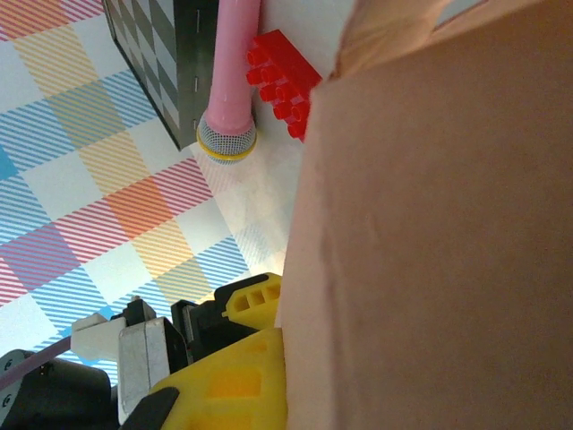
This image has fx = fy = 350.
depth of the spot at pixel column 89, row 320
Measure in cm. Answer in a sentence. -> The spot at pixel column 89, row 320 has a depth from the camera of 18.8 centimetres.
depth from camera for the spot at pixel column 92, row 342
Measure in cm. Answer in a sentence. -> The camera sees the spot at pixel column 92, row 342 at a depth of 18.1 centimetres.
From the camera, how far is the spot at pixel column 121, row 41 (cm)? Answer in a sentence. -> The image puts the spot at pixel column 121, row 41 at a depth of 43.3 centimetres.
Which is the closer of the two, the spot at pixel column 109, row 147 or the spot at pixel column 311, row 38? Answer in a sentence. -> For the spot at pixel column 109, row 147 versus the spot at pixel column 311, row 38, closer to the camera is the spot at pixel column 311, row 38.
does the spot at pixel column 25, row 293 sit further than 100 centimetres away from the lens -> Nope.
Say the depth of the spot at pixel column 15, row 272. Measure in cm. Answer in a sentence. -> From where the picture was taken, the spot at pixel column 15, row 272 is about 56.2 centimetres away.
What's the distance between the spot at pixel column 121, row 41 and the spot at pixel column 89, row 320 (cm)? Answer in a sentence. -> The distance of the spot at pixel column 121, row 41 from the spot at pixel column 89, row 320 is about 37.9 centimetres.
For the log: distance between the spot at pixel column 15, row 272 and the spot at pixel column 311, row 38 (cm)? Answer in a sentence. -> A straight line from the spot at pixel column 15, row 272 to the spot at pixel column 311, row 38 would be 60.9 centimetres long.
